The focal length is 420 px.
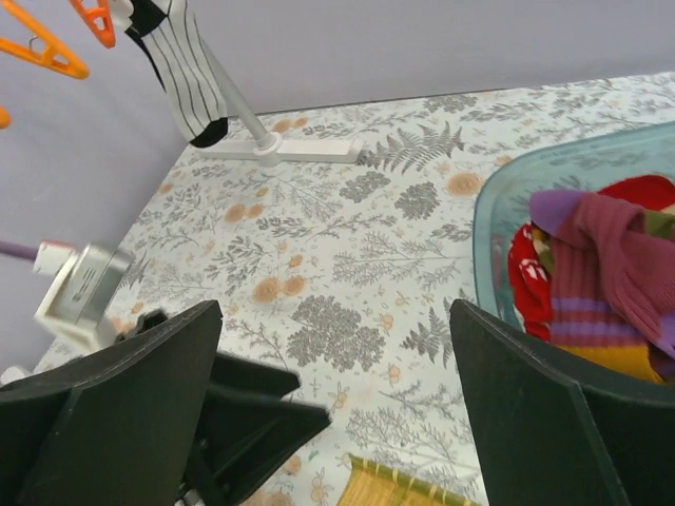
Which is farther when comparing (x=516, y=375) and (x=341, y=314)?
(x=341, y=314)

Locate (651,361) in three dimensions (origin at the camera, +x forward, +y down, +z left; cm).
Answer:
(28.3, 7.1, -21.6)

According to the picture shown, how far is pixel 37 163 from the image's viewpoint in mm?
669

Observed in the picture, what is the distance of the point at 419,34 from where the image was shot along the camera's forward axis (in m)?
0.593

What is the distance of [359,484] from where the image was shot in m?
0.349

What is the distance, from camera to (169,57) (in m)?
0.448

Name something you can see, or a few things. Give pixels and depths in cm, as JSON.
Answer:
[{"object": "striped sock", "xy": [185, 74], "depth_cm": 46.5}]

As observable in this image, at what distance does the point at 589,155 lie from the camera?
0.389m

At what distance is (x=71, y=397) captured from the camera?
0.067m

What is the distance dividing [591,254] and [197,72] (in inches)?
17.46

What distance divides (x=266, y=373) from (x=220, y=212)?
0.431 m

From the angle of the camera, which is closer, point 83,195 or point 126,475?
point 126,475

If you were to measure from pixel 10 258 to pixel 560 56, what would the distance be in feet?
2.829

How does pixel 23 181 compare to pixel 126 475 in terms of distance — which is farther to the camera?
pixel 23 181

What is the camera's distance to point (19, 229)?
0.655 m

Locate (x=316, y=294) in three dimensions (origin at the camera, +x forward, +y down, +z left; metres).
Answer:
(0.514, 0.046, 0.026)

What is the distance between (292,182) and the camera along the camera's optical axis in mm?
658

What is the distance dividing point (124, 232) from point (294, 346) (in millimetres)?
505
